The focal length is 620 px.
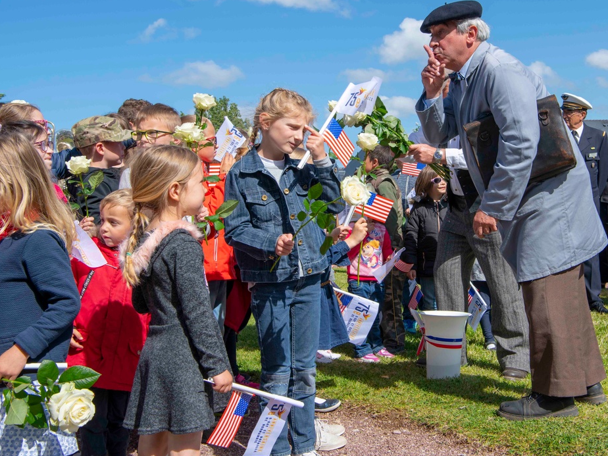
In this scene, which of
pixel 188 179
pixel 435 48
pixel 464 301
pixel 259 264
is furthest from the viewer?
pixel 464 301

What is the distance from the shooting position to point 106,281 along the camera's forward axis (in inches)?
135

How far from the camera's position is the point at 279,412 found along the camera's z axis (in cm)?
298

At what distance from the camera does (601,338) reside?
19.7 ft

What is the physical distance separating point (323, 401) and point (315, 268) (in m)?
1.33

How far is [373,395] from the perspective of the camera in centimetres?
443

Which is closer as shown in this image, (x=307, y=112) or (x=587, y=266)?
(x=307, y=112)

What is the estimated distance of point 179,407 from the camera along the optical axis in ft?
8.21

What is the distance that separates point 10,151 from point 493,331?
148 inches

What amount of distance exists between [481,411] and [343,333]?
3.37ft

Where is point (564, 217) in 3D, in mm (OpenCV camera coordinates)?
(1507, -61, 3620)

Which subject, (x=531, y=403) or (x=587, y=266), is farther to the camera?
(x=587, y=266)

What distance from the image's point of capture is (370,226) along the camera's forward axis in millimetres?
5544

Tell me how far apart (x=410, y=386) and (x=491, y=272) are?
1.06m

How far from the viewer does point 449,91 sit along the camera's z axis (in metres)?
4.36

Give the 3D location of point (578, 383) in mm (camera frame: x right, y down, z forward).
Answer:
(1583, 899, 3615)

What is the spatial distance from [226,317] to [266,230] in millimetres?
1490

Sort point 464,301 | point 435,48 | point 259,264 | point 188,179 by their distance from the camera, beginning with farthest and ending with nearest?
1. point 464,301
2. point 435,48
3. point 259,264
4. point 188,179

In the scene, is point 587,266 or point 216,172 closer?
point 216,172

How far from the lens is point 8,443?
7.96 feet

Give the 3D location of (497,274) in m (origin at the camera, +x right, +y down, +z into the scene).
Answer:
(1.47, 0.35, 4.74)

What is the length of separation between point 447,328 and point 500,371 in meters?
0.67

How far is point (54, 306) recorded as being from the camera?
2.48m
